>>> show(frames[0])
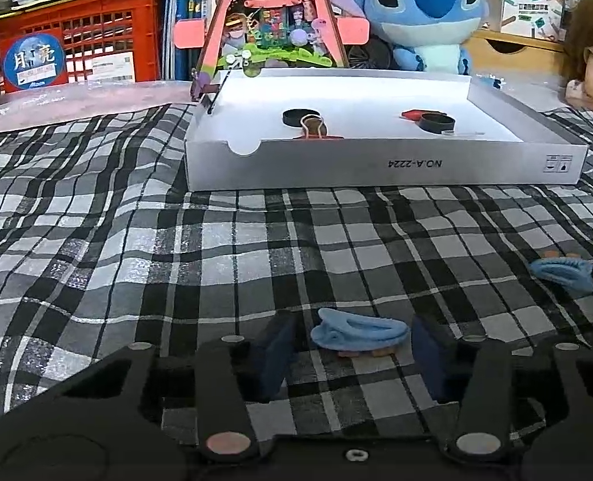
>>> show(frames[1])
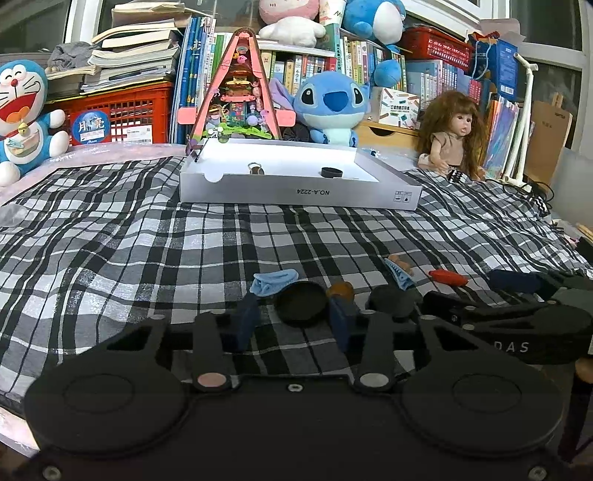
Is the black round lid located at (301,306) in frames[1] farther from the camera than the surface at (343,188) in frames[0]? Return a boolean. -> False
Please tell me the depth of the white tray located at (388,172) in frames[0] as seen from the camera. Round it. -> 0.27 m.
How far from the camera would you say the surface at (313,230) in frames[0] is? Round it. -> 0.23 m.
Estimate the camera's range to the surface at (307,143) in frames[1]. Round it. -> 0.50 m.
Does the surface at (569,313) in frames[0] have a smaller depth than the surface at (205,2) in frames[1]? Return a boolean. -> True
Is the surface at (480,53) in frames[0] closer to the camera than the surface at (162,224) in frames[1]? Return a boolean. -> False
